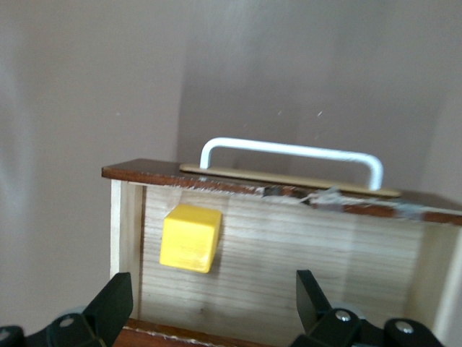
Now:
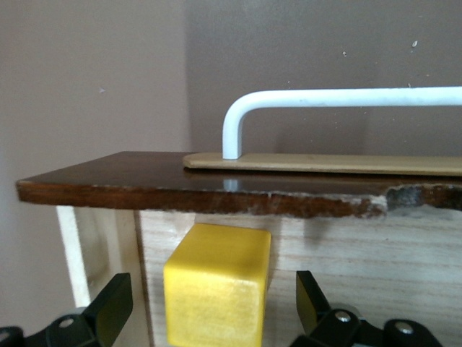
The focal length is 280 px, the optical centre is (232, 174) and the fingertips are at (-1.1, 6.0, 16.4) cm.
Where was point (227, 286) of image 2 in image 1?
[195, 229]
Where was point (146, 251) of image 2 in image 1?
[146, 219]
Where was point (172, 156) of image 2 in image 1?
[172, 164]
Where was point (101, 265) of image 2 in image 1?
[126, 220]
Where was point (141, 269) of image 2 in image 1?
[141, 230]
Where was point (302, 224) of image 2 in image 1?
[238, 208]
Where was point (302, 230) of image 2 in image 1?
[238, 212]
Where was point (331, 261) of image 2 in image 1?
[253, 231]
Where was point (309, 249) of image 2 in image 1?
[241, 223]
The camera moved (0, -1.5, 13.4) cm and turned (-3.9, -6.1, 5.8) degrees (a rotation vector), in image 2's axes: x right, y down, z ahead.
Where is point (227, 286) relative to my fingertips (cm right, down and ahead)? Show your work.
Same point in image 1: (195, 229)
Lens distortion: small
With the camera's turn undone = (195, 229) rotated by (3.9, 6.1, -5.8) degrees = (230, 211)
Disparity in y = 211 - 286 = -75 px
Pixels from centre = 211 - 174 = 37 px
Depth = (focal length × move down - pixels from centre × move ahead) / disparity = (280 × (-1.5) - 37 × 13.4) / (-75) = (-420 - 495.8) / (-75) = -915.8 / (-75) = 12.2 cm
Right of the camera = (x - centre x) × depth / focal length = (227 - 232) × 12.2 / 280 = -0.2 cm
Down from the camera = (y - centre y) × depth / focal length = (286 - 174) × 12.2 / 280 = 4.9 cm
From the fingertips = (right, down, depth) - fingertips = (-0.2, 4.9, 12.2) - (-1.1, 6.0, 16.4) = (0.9, -1.1, -4.2) cm
Would closing now pinch that exact spot? maybe
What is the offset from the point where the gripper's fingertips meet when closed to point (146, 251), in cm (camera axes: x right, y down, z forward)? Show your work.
Same point in image 1: (146, 219)
Lens distortion: small
With the camera's turn undone = (146, 219) rotated by (3.9, 6.1, -5.8) degrees = (182, 205)
Disparity in y = 205 - 251 = -46 px
Pixels from centre = 205 - 174 = 31 px
Depth = (focal length × move down - pixels from centre × move ahead) / disparity = (280 × (-1.5) - 31 × 13.4) / (-46) = (-420 - 415.4) / (-46) = -835.4 / (-46) = 18.2 cm
Right of the camera = (x - centre x) × depth / focal length = (146 - 232) × 18.2 / 280 = -5.6 cm
Down from the camera = (y - centre y) × depth / focal length = (251 - 174) × 18.2 / 280 = 5.0 cm
From the fingertips = (right, down, depth) - fingertips = (-5.6, 5.0, 18.2) - (-1.1, 6.0, 16.4) = (-4.5, -1.0, 1.8) cm
Would closing now pinch that exact spot? no
